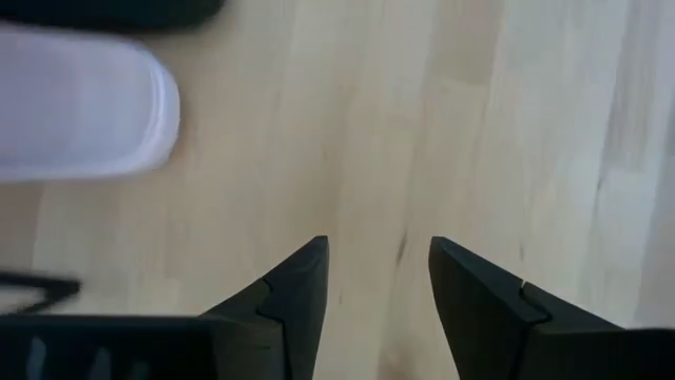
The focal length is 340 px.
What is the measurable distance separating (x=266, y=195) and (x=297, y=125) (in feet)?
0.173

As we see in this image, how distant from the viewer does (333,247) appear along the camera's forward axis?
0.233m

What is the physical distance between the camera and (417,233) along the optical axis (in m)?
0.239

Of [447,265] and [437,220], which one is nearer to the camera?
[447,265]

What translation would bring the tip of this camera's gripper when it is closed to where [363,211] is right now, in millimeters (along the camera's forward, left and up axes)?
(126, -5, 6)

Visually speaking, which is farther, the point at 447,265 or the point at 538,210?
the point at 538,210

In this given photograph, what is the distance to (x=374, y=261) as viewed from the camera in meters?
0.236

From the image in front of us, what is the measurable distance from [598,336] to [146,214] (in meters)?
0.241

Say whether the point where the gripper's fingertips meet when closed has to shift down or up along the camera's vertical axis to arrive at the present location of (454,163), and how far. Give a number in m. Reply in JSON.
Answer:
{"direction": "up", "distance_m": 0.040}

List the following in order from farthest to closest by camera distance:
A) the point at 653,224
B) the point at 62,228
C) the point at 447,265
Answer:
the point at 653,224 → the point at 62,228 → the point at 447,265

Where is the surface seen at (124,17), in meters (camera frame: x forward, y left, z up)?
(0.200, 0.128, 0.104)

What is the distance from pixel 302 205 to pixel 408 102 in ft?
0.341

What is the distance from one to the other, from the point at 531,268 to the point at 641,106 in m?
0.154

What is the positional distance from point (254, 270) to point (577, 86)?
27.2 centimetres

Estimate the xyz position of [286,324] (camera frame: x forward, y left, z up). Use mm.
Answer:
(65, 10, -25)

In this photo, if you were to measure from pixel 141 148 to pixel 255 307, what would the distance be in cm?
18.5

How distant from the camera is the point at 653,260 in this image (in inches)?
10.14

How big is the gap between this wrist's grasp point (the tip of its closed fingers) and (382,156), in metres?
0.137

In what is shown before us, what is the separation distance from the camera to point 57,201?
0.219 m

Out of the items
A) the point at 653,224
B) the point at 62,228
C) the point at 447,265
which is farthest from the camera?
the point at 653,224

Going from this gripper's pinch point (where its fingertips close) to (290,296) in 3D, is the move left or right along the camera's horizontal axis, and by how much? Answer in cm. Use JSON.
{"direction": "left", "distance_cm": 2.1}

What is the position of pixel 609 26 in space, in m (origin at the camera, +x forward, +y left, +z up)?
(0.260, -0.206, 0.128)

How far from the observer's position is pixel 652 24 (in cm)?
26.4

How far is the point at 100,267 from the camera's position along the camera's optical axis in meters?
0.219

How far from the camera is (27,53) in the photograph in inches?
7.71

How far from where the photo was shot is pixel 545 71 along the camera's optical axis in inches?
9.95
